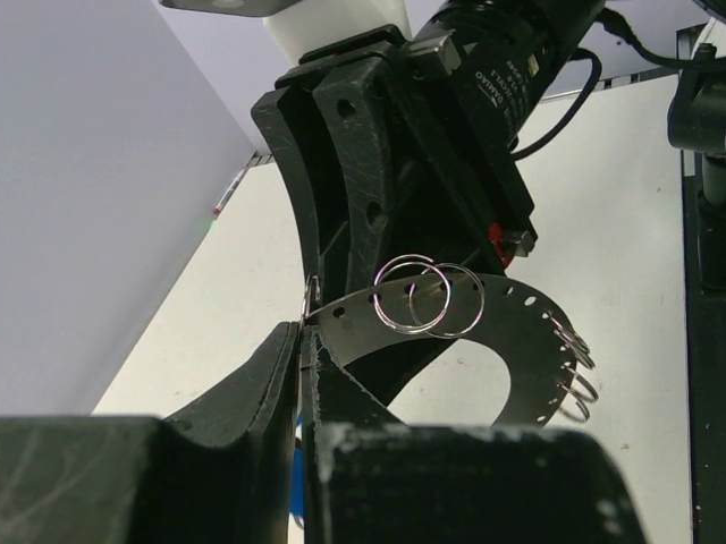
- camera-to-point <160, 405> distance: 24.7 inches
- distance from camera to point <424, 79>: 5.8 inches
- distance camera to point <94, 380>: 28.8 inches
